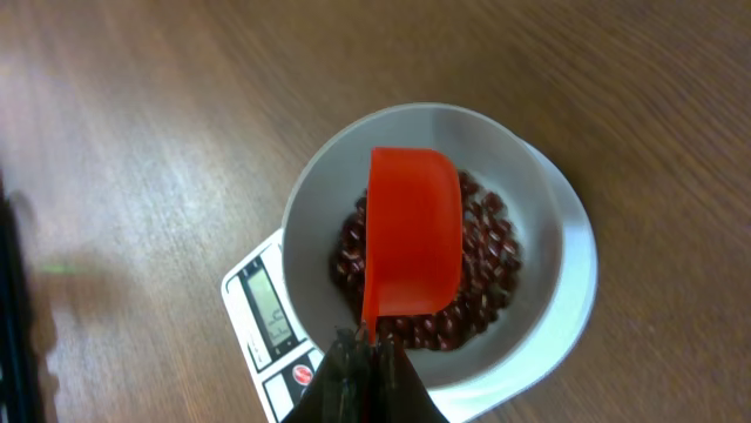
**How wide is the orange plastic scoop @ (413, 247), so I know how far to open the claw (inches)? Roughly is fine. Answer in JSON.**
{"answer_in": 1}

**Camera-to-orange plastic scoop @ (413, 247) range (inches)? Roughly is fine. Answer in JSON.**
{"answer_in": 5}

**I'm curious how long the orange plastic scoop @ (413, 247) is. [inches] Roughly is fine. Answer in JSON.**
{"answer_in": 2}

